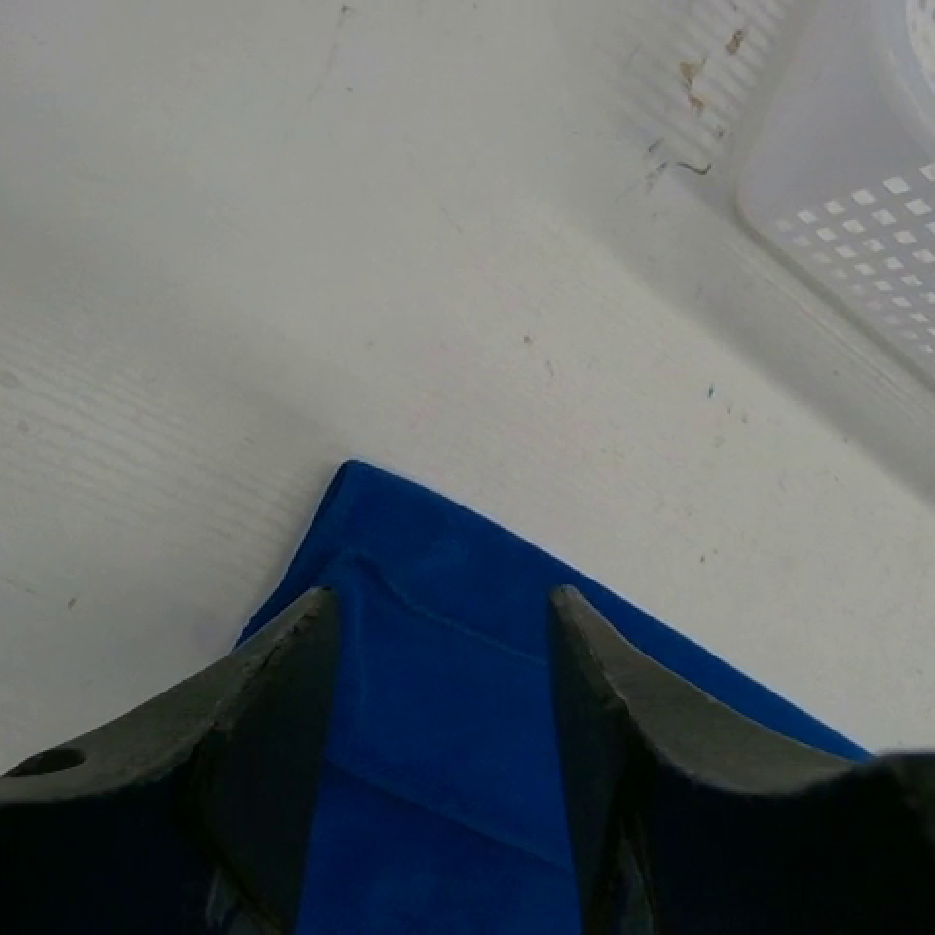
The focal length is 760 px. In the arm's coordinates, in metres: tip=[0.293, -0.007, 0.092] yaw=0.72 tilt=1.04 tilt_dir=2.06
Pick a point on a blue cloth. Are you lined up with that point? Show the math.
Blue cloth: pixel (441, 836)
Going straight down, the gripper lands at: (352, 596)
Gap right in the picture ~ 0.028 m
Gap up in the picture ~ -0.070 m
Picture right, in the arm's axes = (cos(yaw), sin(yaw)) = (cos(0.72), sin(0.72)) = (0.752, 0.659)
Picture up, in the arm's axes = (-sin(yaw), cos(yaw)) = (-0.659, 0.752)
Move = gap right * picture right + gap up * picture up = 0.028 * (0.752, 0.659) + (-0.070) * (-0.659, 0.752) = (0.067, -0.034) m
Target = tip + move = (0.293, -0.007) + (0.067, -0.034) = (0.360, -0.041) m
Distance to move = sqrt(0.067**2 + (-0.034)**2) = 0.075 m
Lined up (within 0.02 m)? 0.075 >= 0.02, so no
